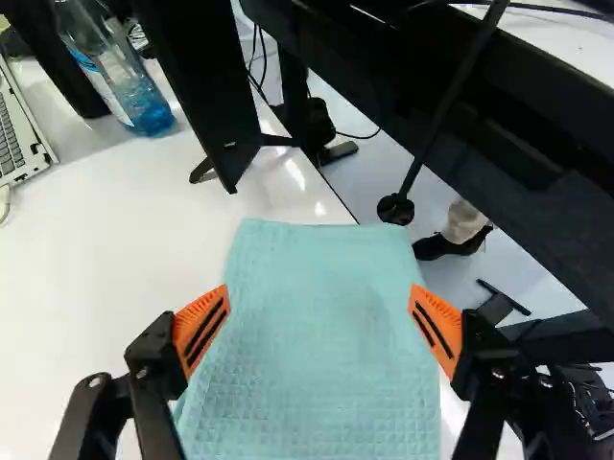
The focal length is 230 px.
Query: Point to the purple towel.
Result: No purple towel visible.
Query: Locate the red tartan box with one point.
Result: Red tartan box not visible.
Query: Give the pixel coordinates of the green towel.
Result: (322,273)
